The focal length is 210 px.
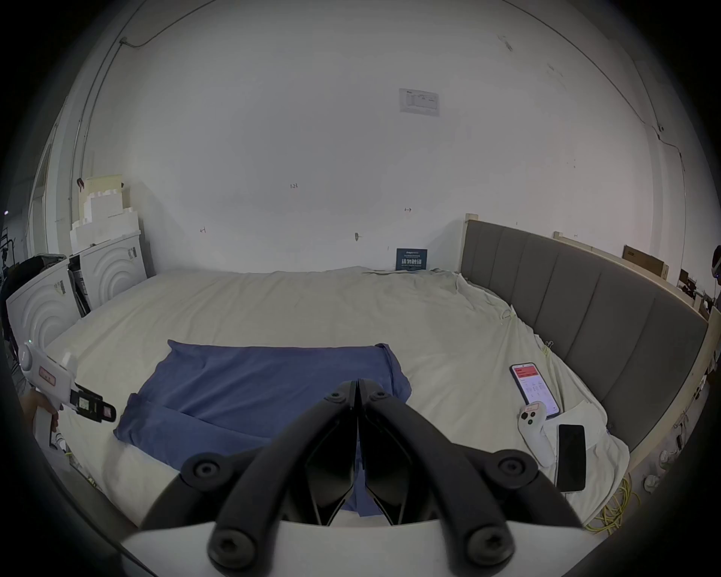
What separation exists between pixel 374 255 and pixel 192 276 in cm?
108.8

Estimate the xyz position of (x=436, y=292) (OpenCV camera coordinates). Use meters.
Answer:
(0.299, 0.013, 0.814)

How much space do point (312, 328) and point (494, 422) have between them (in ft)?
1.663

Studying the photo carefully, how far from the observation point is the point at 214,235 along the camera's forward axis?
1.094m

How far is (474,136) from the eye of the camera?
2.927 ft

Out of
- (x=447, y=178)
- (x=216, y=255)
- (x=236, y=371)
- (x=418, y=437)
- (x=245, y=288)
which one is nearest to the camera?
(x=418, y=437)

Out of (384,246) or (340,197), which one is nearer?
(340,197)

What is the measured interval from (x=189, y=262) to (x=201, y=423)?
1316 millimetres

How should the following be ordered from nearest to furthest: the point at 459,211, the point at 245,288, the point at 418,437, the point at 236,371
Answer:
the point at 418,437 → the point at 236,371 → the point at 245,288 → the point at 459,211

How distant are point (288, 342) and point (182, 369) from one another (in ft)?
0.966

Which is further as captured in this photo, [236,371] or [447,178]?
[447,178]

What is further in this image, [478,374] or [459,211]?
[459,211]

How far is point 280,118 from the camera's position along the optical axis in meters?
0.859

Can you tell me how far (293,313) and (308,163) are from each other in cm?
79.4

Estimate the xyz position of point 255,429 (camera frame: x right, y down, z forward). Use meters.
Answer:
(-0.184, 0.245, 0.292)

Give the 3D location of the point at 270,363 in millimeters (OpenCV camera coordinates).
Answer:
(-205, 168, 437)

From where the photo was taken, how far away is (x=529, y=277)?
53.7cm

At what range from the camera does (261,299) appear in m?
0.769

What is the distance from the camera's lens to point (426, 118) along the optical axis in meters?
0.869

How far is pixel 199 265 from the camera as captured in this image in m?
1.160

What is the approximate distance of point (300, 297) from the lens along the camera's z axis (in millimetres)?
788

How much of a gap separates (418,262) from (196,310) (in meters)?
1.108

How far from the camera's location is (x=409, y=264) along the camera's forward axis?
1.181 m
